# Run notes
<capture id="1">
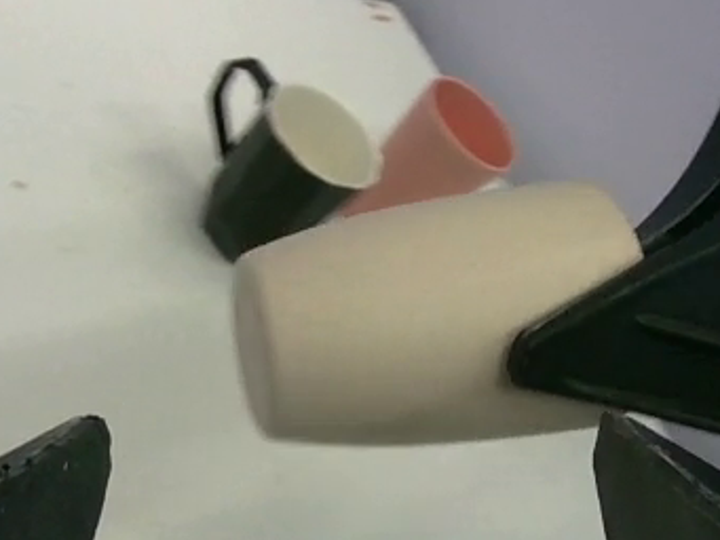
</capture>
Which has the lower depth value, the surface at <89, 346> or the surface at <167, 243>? The surface at <89, 346>.
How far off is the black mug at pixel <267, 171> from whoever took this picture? Around 505 millimetres.
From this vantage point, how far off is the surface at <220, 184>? Around 538 millimetres.
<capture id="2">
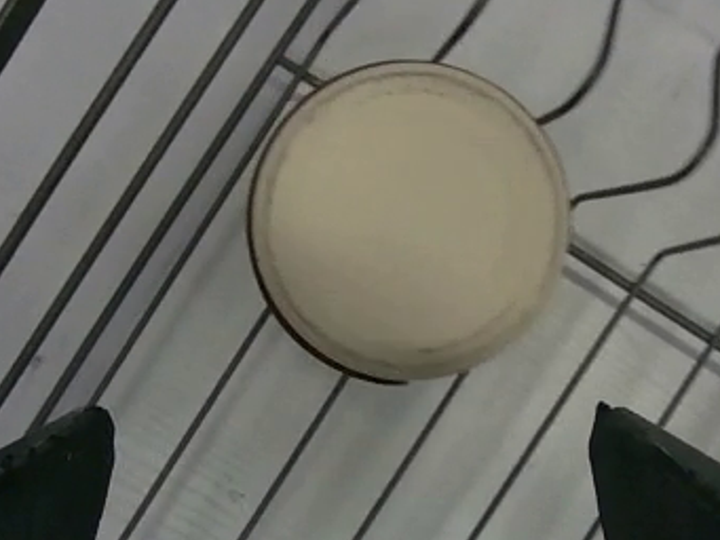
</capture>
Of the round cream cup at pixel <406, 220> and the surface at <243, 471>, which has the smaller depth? The round cream cup at pixel <406, 220>.
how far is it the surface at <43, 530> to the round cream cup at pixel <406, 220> Around 87 millimetres.
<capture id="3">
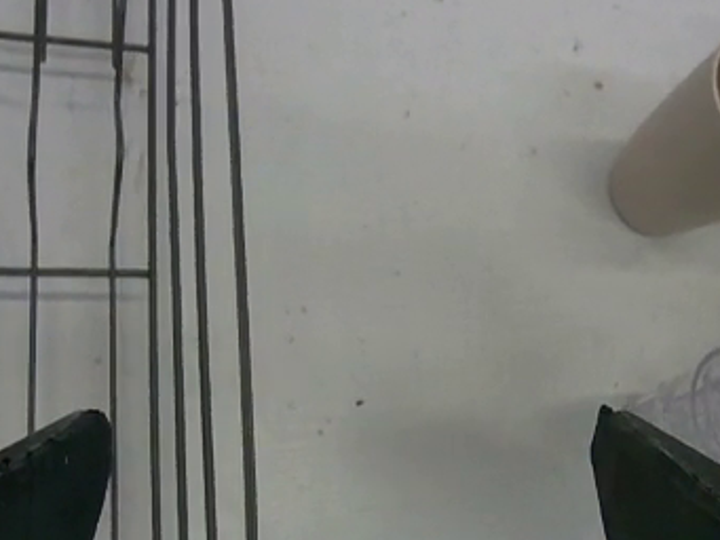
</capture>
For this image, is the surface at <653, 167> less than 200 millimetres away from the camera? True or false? False.
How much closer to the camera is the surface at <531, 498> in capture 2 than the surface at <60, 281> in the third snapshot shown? 93 millimetres.
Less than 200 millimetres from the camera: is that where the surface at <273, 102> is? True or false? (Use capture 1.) False.
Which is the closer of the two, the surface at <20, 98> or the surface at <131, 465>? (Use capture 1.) The surface at <131, 465>.
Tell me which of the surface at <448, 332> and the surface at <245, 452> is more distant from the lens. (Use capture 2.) The surface at <245, 452>.
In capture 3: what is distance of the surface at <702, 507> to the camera Around 90 millimetres.
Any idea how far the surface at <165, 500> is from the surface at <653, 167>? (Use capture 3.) Around 284 millimetres.
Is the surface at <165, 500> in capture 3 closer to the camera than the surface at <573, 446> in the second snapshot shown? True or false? False.
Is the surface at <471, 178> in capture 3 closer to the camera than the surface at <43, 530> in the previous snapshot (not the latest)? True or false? False.
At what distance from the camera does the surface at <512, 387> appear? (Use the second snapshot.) Around 267 millimetres.
